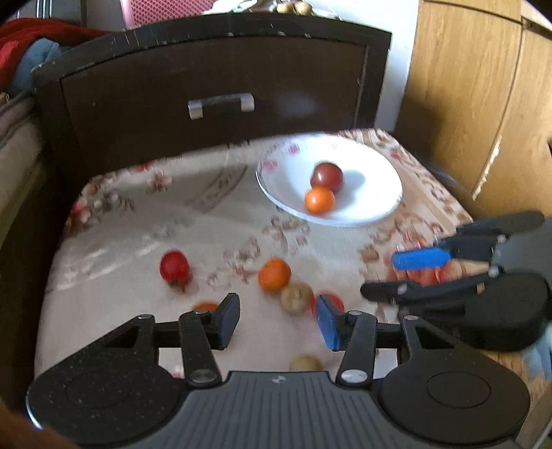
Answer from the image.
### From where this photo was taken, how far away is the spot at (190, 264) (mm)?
Maybe 256 millimetres.

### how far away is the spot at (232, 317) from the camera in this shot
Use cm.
Close to 12 centimetres.

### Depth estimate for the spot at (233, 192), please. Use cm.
Looks like 33 centimetres.

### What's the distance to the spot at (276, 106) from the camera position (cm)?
Roughly 35 centimetres.

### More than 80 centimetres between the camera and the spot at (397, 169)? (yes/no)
no

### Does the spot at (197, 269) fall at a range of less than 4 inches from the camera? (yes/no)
no

